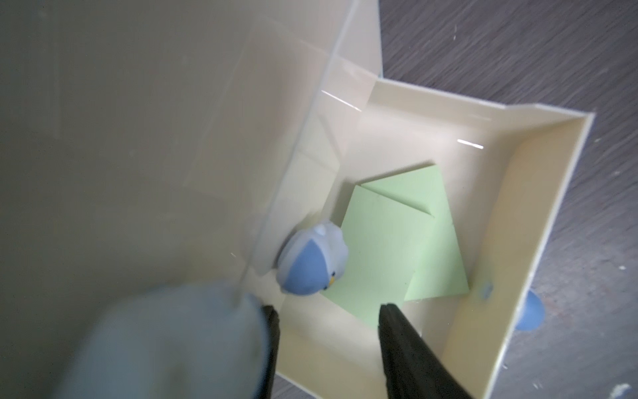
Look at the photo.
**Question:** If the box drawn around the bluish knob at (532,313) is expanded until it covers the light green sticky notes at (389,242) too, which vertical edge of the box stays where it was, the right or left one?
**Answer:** Right

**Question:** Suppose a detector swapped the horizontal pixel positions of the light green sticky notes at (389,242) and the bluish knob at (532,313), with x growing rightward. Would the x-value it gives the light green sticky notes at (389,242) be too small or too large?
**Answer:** Too large

